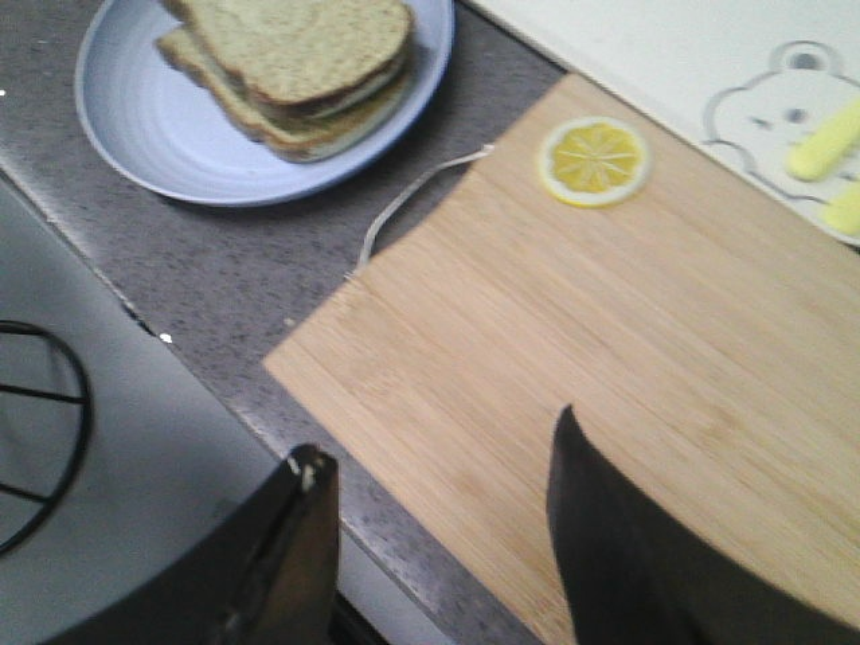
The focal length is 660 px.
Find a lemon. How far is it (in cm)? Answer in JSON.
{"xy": [593, 160], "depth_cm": 35.5}
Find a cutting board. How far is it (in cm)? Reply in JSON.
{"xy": [685, 312], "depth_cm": 32.4}
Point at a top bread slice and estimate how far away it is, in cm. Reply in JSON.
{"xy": [300, 57], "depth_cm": 35.6}
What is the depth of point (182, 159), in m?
0.401
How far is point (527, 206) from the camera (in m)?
0.352
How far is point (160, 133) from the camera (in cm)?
41.1
